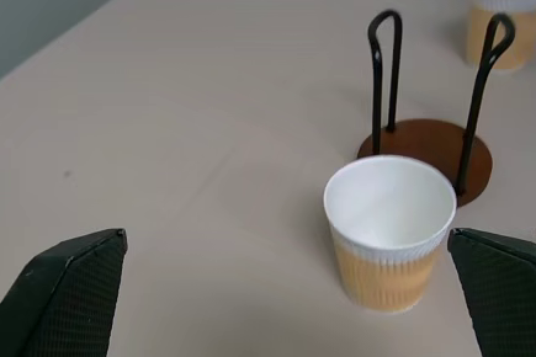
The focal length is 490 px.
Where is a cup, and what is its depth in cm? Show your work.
Location: (389, 206)
Edge pixels: (352, 298), (406, 158)
Size in the image = √((406 - 352)² + (298 - 158)²) = 150 px
Real size ≈ 9.6 cm
Depth = focal length × real size / size in the image = 490 × 9.6 / 150 = 31.4 cm
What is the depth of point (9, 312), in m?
0.066
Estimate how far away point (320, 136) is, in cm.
45.1
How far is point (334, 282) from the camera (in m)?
0.344
